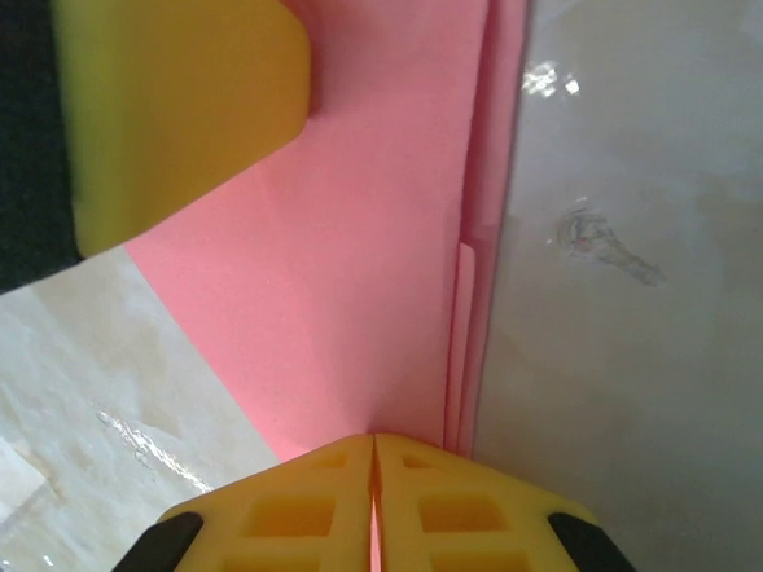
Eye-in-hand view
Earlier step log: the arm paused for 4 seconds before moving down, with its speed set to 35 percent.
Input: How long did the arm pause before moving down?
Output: The arm paused for 4 seconds.
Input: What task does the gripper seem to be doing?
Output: It seems to be handling the pink folded item, perhaps to fold it or pick it up.
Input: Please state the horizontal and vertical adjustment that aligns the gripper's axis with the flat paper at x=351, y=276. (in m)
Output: left by 0.005, up by 0.035
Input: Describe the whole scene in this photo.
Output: A pink, folded, paper-like item lies on a pale, shiny, marble-patterned surface. At the upper left is a yellow object with a dark layer on one side, which looks like a scouring sponge. Two yellow gripper fingers reach in from the bottom edge over the end of the pink item.
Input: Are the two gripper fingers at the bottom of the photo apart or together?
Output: Together, tips touching
